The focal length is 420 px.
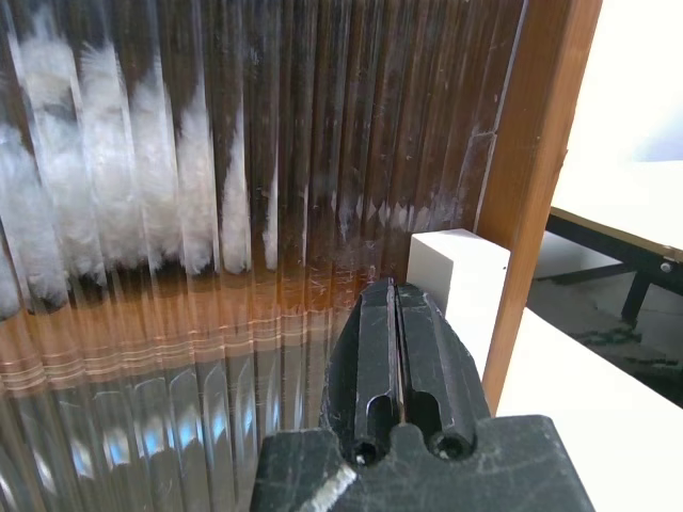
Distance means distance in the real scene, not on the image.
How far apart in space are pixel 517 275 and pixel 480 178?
0.030 meters

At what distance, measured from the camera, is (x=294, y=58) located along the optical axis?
0.099 metres

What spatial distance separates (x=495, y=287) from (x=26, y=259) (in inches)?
4.70

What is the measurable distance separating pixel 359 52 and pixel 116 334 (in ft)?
0.320

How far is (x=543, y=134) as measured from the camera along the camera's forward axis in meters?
0.110

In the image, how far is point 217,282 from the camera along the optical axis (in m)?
0.121

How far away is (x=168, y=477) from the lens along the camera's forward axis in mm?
138

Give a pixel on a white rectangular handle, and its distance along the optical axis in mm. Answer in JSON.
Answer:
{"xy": [453, 283], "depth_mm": 104}

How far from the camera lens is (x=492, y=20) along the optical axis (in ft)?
0.338

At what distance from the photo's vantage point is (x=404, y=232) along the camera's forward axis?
0.374 feet

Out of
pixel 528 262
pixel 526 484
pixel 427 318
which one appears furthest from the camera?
pixel 528 262

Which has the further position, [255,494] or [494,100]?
[494,100]

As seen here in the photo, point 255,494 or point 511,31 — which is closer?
point 255,494

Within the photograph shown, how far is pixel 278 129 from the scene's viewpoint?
107mm

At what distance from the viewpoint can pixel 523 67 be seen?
105 millimetres

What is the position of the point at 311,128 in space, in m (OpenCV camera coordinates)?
(-0.006, -0.034, 0.110)

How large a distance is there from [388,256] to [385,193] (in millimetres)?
18

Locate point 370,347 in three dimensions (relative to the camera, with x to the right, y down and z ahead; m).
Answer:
(0.007, 0.017, 0.081)
